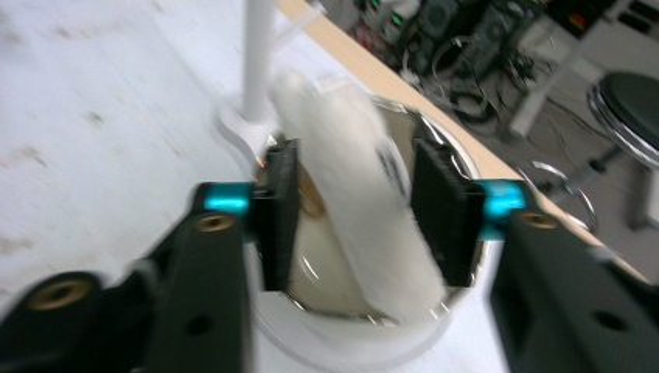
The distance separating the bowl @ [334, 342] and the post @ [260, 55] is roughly 20.1 cm.
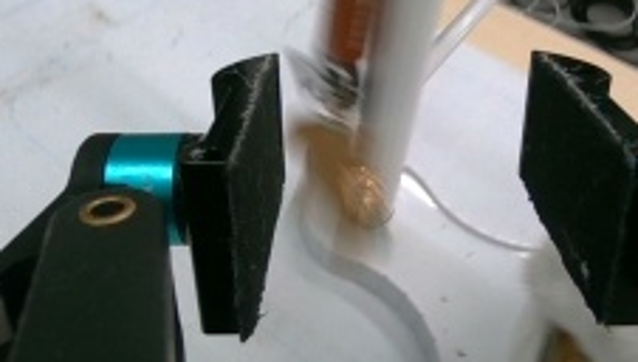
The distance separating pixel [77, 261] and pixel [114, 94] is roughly 27.0 cm.
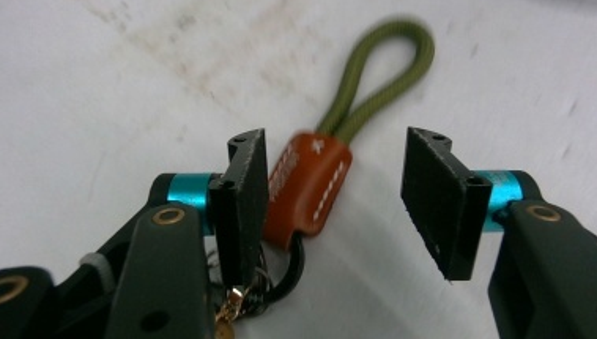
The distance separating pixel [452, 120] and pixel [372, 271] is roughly 6.3 cm.
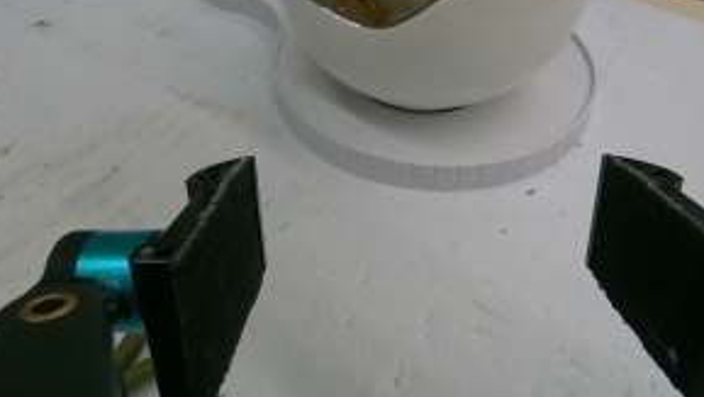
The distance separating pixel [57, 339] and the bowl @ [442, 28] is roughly 15.8 cm.
